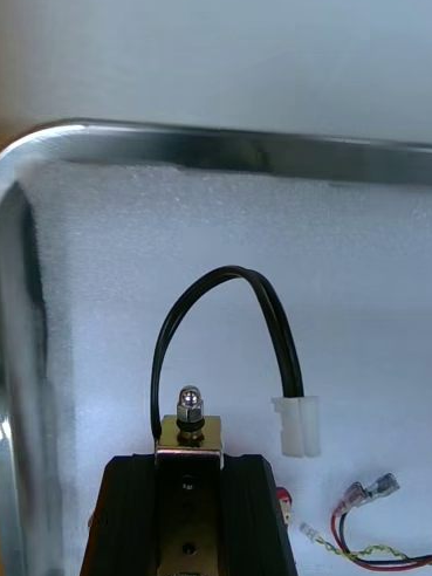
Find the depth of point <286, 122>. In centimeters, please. 15.5 centimeters
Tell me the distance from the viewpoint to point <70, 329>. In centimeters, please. 17.6 centimeters
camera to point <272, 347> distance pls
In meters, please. 0.191 meters
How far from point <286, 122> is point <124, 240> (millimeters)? 70 millimeters
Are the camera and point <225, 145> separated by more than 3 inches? Yep
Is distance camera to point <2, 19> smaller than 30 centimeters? Yep
